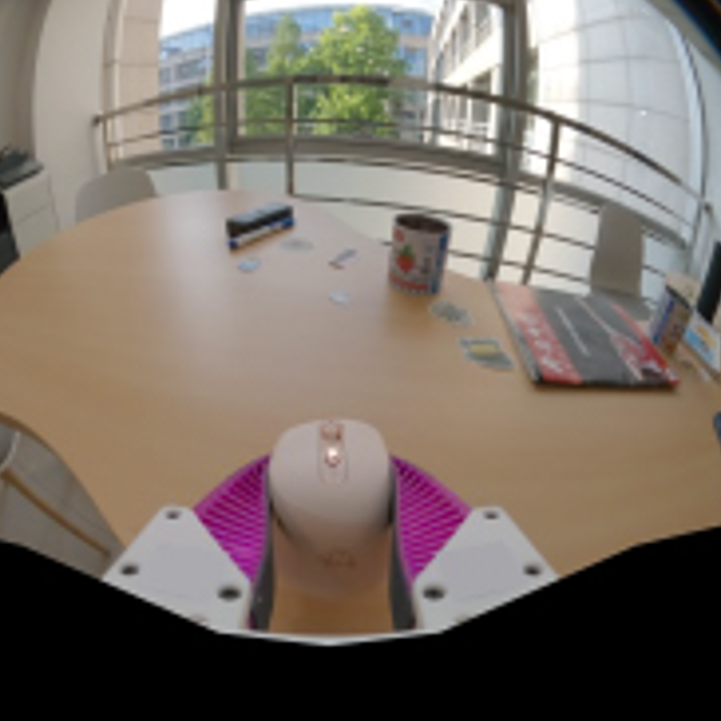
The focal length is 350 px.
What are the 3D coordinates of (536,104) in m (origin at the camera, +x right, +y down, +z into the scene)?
(0.932, -1.233, 1.190)

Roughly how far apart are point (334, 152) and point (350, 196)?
24.5 cm

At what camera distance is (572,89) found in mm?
1078

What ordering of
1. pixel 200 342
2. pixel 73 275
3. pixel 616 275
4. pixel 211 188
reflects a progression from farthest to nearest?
pixel 211 188 > pixel 616 275 > pixel 73 275 > pixel 200 342

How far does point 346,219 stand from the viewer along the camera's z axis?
171.3 centimetres

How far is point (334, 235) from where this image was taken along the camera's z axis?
1.857 feet

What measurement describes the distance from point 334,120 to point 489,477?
5.588ft

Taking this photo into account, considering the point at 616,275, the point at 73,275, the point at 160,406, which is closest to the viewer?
the point at 160,406

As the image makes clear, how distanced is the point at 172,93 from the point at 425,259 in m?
1.99

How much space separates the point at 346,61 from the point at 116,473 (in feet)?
6.05

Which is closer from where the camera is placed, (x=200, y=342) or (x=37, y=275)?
(x=200, y=342)

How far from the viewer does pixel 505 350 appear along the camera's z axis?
355 mm

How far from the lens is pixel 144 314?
0.36 metres

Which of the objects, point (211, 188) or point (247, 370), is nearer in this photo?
point (247, 370)

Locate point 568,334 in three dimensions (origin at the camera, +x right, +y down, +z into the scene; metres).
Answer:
(0.265, -0.027, 0.381)

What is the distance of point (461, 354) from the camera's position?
34.5cm

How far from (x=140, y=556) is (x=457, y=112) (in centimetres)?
183.4

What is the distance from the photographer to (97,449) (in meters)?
0.21

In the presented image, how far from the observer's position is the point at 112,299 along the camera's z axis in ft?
1.24

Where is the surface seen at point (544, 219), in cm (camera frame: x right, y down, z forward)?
(96.9, -69.4, 149.5)

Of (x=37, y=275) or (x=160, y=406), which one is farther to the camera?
(x=37, y=275)

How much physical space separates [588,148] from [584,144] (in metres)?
0.04

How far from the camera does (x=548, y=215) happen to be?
59.93 inches
